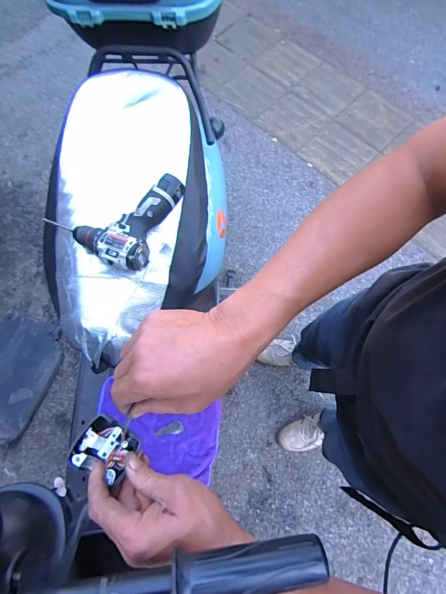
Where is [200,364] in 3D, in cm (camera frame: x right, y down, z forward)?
(-1.8, 5.4, 26.2)

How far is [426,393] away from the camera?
273 mm

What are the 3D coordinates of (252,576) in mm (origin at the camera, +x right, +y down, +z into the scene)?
(22, 206, 244)

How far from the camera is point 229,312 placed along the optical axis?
0.924 ft

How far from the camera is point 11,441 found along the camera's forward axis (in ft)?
3.91

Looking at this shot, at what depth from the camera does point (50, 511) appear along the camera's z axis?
40.2 centimetres

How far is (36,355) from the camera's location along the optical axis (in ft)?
4.29

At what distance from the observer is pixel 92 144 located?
2.550 ft

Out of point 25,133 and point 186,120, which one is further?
point 25,133

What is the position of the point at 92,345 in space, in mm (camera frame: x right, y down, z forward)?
(-244, 90, 617)

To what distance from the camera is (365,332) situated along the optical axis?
0.44 m

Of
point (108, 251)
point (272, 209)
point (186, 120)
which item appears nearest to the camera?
point (108, 251)

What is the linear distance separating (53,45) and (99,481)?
8.356 ft

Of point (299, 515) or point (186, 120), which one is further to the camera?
point (299, 515)

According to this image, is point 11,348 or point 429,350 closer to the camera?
point 429,350

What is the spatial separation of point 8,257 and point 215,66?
156.5 cm

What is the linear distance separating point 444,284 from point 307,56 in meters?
2.15

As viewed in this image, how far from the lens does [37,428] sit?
123.0 cm

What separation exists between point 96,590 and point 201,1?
36.88 inches

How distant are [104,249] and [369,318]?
17.52 inches

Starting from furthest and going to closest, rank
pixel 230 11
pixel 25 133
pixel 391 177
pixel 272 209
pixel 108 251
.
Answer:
1. pixel 230 11
2. pixel 25 133
3. pixel 272 209
4. pixel 108 251
5. pixel 391 177

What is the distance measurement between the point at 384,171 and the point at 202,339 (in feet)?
0.69

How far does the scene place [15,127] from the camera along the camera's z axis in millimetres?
1784
